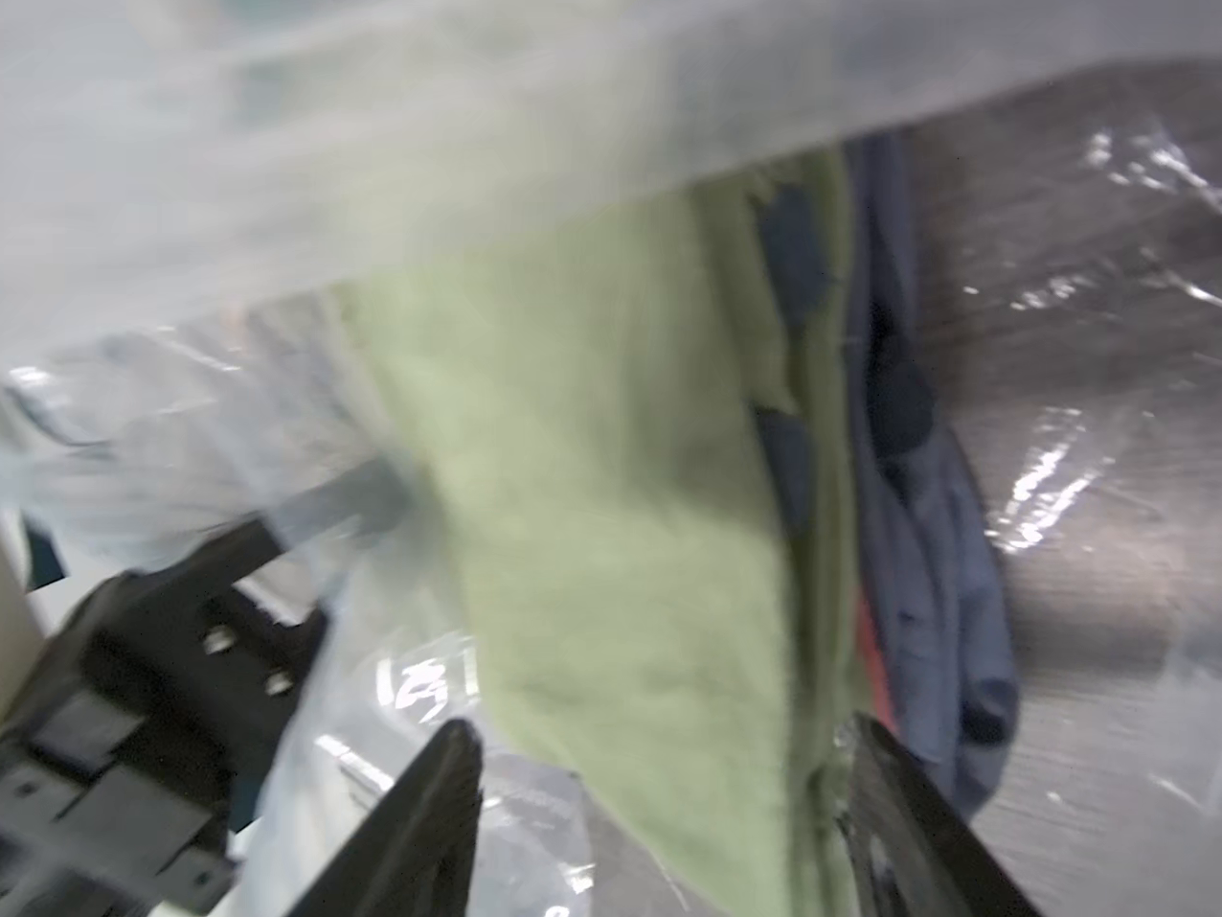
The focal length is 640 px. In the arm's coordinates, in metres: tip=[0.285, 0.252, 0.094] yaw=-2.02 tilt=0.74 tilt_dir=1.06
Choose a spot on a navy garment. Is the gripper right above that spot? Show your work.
Navy garment: pixel (929, 560)
Spot straight below the gripper: (785, 650)
Offset right in the image ~ 0.010 m
Offset up in the image ~ 0.004 m
Image right, in the arm's axes = (cos(yaw), sin(yaw)) = (cos(-2.02), sin(-2.02)) = (-0.434, -0.901)
Image up, in the arm's axes = (-sin(yaw), cos(yaw)) = (0.901, -0.434)
Move = offset right * image right + offset up * image up = 0.010 * (-0.434, -0.901) + 0.004 * (0.901, -0.434) = (-0.001, -0.011) m
New position = tip + move = (0.285, 0.252) + (-0.001, -0.011) = (0.284, 0.241) m
Distance to move = sqrt((-0.001)**2 + (-0.011)**2) = 0.011 m
Lined up (within 0.02 m)? 0.011 < 0.02, so yes
